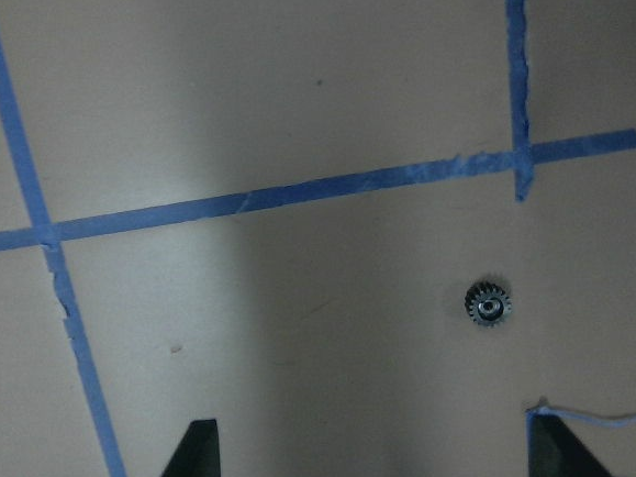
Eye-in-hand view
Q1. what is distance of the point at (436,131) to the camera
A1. 24.7 cm

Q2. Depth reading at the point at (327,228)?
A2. 26.0 cm

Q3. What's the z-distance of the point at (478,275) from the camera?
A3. 26.3 cm

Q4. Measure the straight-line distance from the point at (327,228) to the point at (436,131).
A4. 7.2 cm

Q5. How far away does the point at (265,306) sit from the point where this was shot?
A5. 27.1 cm

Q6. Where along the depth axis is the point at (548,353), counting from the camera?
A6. 27.2 cm

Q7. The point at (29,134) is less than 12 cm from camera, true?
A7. No

